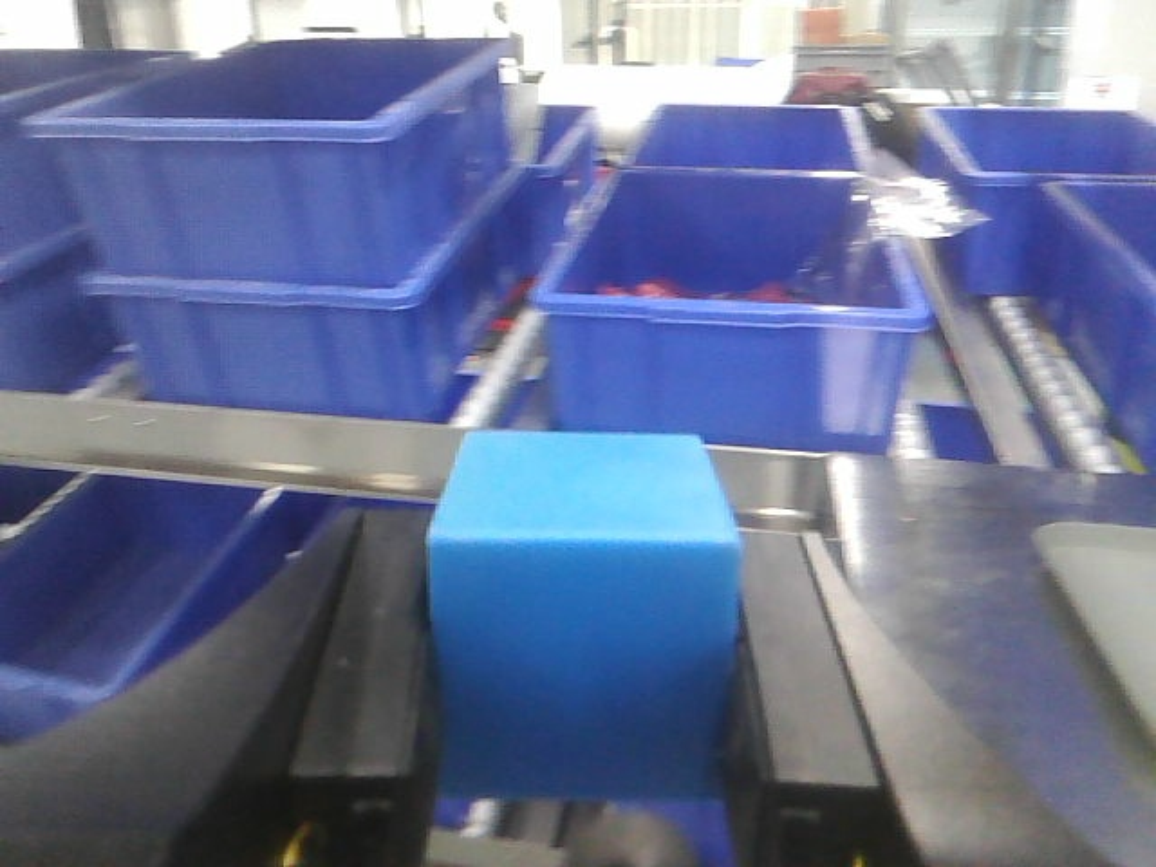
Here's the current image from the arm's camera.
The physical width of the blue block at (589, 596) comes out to 3 cm.
